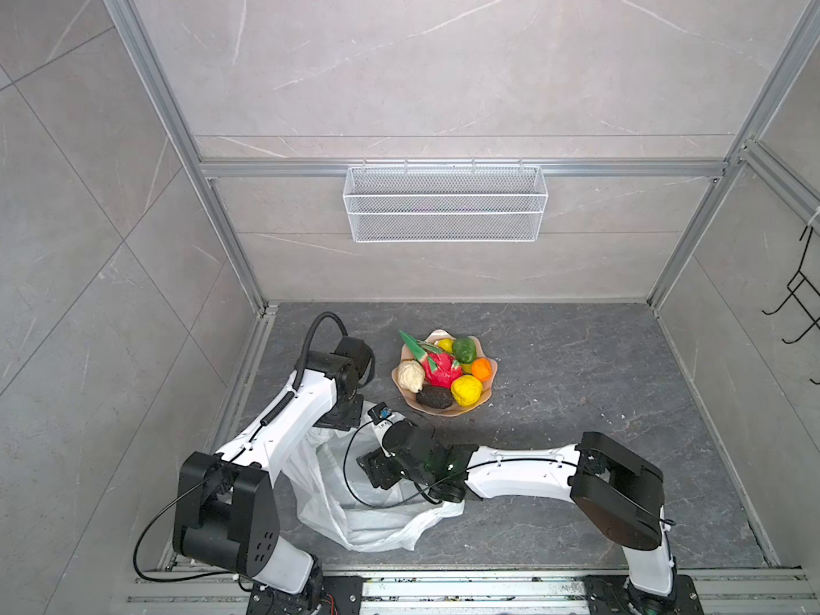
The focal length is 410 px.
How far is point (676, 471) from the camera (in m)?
0.91
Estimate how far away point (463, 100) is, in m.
0.83
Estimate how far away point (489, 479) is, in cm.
59.1
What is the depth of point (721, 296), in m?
1.00
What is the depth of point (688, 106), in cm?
85.1
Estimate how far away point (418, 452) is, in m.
0.64
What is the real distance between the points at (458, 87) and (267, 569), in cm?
87.9
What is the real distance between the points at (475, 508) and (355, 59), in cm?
90.9
